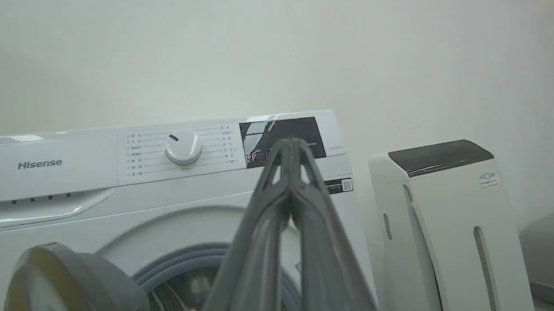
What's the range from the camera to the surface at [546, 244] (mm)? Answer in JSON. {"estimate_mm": 1040}
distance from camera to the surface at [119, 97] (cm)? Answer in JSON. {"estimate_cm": 96.9}
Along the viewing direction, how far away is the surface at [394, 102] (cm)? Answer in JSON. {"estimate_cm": 117.0}
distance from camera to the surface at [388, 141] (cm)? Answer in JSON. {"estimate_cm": 114.6}
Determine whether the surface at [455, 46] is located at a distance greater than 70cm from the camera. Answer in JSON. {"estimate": true}
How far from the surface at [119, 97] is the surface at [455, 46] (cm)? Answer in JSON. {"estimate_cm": 148.4}
